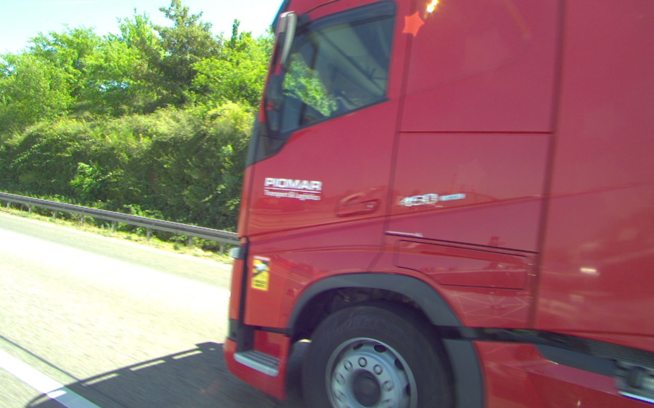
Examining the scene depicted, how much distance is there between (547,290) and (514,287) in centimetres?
15

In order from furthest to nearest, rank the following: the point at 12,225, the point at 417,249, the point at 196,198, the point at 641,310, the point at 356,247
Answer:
the point at 196,198, the point at 12,225, the point at 356,247, the point at 417,249, the point at 641,310

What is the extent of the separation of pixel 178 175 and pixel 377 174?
16272 millimetres

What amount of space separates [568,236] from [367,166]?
1.15 metres

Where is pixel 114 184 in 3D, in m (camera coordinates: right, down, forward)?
(-9.94, -0.90, 18.96)

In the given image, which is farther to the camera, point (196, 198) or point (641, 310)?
point (196, 198)

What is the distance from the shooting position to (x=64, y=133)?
21.9m

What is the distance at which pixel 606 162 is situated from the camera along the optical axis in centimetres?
211

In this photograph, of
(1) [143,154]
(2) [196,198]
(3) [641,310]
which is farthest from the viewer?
(1) [143,154]

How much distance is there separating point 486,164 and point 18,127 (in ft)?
104

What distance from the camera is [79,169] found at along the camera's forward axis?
19.0m

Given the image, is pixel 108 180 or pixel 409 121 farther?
pixel 108 180

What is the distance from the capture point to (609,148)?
2.10 metres

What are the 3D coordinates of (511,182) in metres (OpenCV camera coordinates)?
(0.97, -0.11, 2.26)

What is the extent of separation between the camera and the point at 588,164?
2.12m

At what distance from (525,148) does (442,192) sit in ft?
1.53

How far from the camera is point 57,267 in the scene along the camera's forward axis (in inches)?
291

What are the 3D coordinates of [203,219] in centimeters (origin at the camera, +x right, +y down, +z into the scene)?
(-473, 55, 1564)

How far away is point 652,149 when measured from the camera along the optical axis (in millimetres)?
2037

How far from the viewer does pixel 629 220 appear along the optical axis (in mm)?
2045

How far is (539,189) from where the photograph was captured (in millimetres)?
2200

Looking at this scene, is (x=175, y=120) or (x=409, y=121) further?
(x=175, y=120)

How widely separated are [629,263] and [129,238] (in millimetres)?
13850
